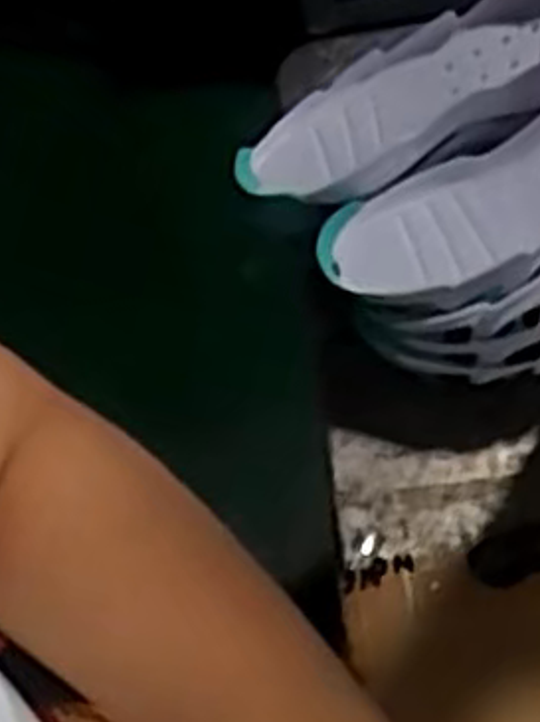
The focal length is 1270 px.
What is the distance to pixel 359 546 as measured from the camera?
2.346 ft

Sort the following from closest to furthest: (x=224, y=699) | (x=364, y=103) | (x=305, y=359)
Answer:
(x=224, y=699), (x=364, y=103), (x=305, y=359)

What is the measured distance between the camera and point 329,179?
29.40 inches

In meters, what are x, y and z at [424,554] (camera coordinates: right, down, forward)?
(0.085, 0.107, 0.703)

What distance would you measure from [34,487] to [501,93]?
440 mm

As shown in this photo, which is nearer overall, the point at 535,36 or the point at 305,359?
the point at 535,36

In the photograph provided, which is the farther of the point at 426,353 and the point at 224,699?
the point at 426,353

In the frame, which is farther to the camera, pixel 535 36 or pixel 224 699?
pixel 535 36

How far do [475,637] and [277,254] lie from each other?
315 millimetres

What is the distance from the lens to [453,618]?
68.1 centimetres

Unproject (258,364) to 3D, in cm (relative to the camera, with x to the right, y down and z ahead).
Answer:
(-0.8, 0.3, 90.9)

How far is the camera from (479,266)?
695 millimetres

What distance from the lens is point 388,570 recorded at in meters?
0.704

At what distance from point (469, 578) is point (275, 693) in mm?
345

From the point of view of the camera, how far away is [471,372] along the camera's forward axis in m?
0.734

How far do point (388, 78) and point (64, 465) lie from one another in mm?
468

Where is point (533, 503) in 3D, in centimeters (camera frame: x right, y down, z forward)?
(14.8, 8.0, 71.2)

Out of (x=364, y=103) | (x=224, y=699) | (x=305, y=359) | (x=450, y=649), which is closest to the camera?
(x=224, y=699)

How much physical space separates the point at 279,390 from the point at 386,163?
0.723 ft

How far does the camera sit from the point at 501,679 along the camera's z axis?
662 millimetres

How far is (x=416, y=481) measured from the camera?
2.399ft

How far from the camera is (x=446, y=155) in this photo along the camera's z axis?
741 millimetres

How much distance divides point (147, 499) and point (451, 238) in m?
0.375
